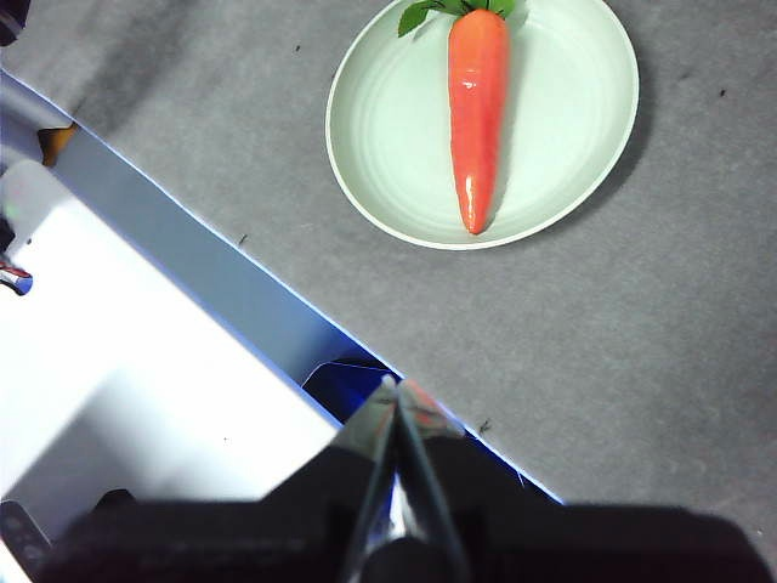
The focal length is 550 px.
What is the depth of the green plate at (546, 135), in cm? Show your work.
Real size ~ 19.5 cm
Edge pixels: (325, 125), (633, 125)
Apparent size = 633 - 325 = 308 px
Depth = focal length * real size / apparent size = 550 * 19.5 / 308 = 34.8 cm
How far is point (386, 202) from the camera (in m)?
0.37
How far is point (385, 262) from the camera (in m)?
0.37
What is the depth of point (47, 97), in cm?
49.1
